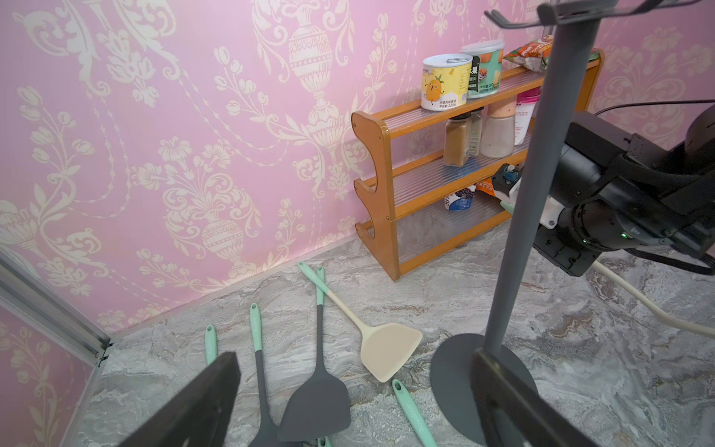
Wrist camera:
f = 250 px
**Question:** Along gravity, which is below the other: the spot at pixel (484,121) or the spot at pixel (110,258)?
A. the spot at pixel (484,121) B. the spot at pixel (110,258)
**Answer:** B

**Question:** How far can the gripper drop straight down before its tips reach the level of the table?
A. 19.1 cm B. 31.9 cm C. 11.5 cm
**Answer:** B

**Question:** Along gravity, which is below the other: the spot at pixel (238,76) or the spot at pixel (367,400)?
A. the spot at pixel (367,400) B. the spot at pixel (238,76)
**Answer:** A

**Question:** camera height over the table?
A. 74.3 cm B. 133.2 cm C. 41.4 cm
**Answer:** C

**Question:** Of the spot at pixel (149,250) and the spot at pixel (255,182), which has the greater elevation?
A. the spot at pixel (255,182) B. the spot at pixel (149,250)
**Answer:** A

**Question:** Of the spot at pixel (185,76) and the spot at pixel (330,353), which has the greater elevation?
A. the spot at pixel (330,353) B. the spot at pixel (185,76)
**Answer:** B

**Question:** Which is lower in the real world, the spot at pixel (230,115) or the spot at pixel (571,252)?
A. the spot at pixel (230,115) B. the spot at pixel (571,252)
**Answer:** B

